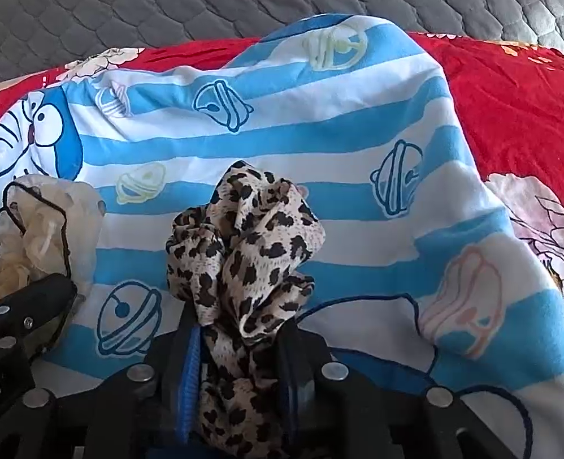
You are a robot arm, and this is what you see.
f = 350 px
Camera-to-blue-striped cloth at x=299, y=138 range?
19.0 cm
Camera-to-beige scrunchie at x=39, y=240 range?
12.7 cm
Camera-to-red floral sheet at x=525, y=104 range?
20.0 cm
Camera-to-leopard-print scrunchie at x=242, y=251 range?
9.7 cm
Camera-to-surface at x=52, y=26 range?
35.9 cm
